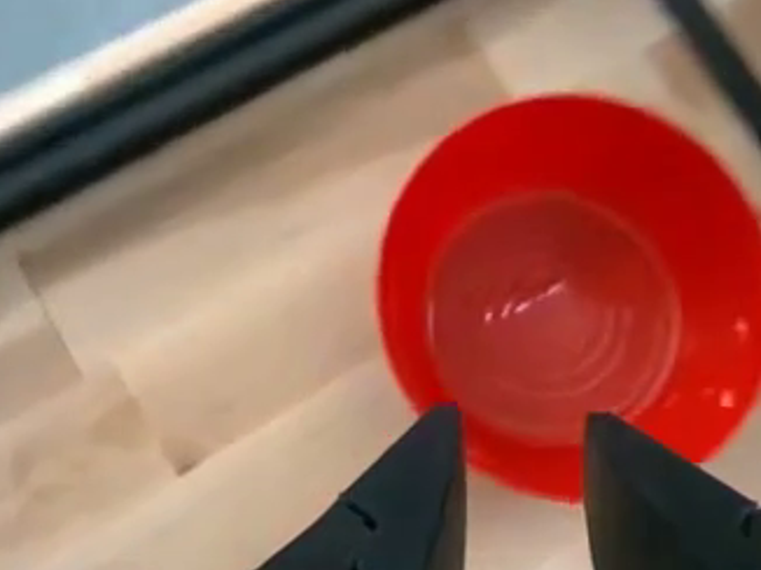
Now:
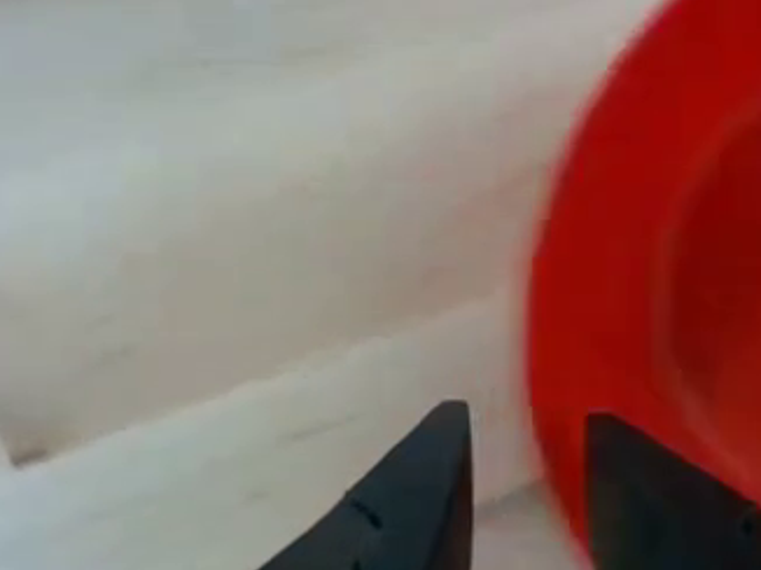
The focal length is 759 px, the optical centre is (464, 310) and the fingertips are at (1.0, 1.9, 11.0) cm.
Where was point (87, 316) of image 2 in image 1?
[202, 390]
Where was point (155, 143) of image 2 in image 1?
[223, 297]
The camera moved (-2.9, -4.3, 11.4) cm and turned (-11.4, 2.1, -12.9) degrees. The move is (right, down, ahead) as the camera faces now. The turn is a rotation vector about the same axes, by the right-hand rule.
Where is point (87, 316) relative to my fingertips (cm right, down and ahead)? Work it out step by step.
Same point in image 1: (202, 390)
Lens distortion: small
Without the rotation = (202, 390) rotated by (11.4, -2.1, 12.9) degrees = (174, 175)
Parallax in y = 175 − 316 = -141 px
Pixels from centre = 175 − 310 = -135 px
Depth = (focal length × move down − pixels from centre × move ahead) ÷ parallax = (759 × (-4.3) − (-135) × 11.4) ÷ (-141) = (-3263.7 − (-1539)) ÷ (-141) = -1724.7 ÷ (-141) = 12.2 cm
Right of the camera = (x − centre x) × depth ÷ focal length = (87 − 464) × 12.2 ÷ 759 = -6.1 cm
Down from the camera = (y − centre y) × depth ÷ focal length = (316 − 310) × 12.2 ÷ 759 = 0.1 cm
From the fingertips = (right, down, depth) − fingertips = (-6.1, 0.1, 12.2) − (1.0, 1.9, 11.0) = (-7.1, -1.8, 1.2) cm
Would the fingertips close on that exact spot? no
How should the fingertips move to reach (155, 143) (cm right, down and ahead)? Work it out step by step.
Same point in image 1: (223, 297)
Lens distortion: small
Without the rotation = (223, 297) rotated by (11.4, -2.1, 12.9) degrees = (211, 84)
Parallax in y = 84 − 143 = -59 px
Pixels from centre = 84 − 310 = -226 px
Depth = (focal length × move down − pixels from centre × move ahead) ÷ parallax = (759 × (-4.3) − (-226) × 11.4) ÷ (-59) = (-3263.7 − (-2576.4)) ÷ (-59) = -687.3 ÷ (-59) = 11.6 cm
Right of the camera = (x − centre x) × depth ÷ focal length = (155 − 464) × 11.6 ÷ 759 = -4.7 cm
Down from the camera = (y − centre y) × depth ÷ focal length = (143 − 310) × 11.6 ÷ 759 = -2.6 cm
From the fingertips = (right, down, depth) − fingertips = (-4.7, -2.6, 11.6) − (1.0, 1.9, 11.0) = (-5.7, -4.5, 0.6) cm
Would the fingertips close on that exact spot? no
